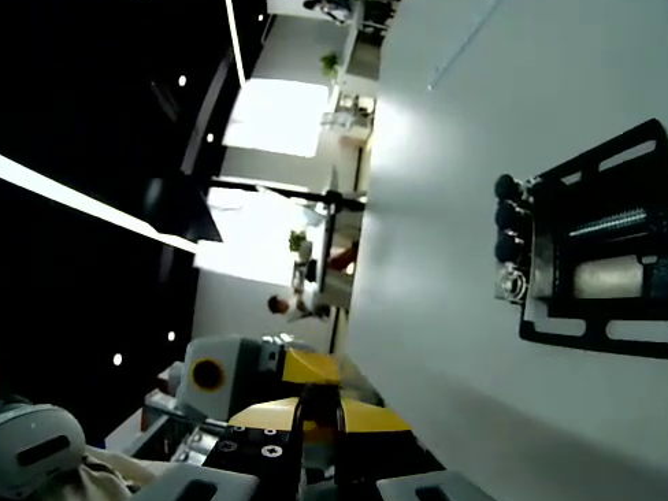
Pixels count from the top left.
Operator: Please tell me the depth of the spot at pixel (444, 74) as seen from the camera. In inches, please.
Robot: About 16.7 in from the camera.
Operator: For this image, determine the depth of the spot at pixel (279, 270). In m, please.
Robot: The spot at pixel (279, 270) sits about 4.377 m away.
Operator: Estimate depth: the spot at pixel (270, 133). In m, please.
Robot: Roughly 4.392 m.
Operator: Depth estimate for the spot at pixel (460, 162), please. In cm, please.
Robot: I'd say 36.3 cm.
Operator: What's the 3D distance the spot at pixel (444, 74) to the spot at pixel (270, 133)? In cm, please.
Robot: approx 444.5 cm
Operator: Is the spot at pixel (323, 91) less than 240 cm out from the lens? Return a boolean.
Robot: false
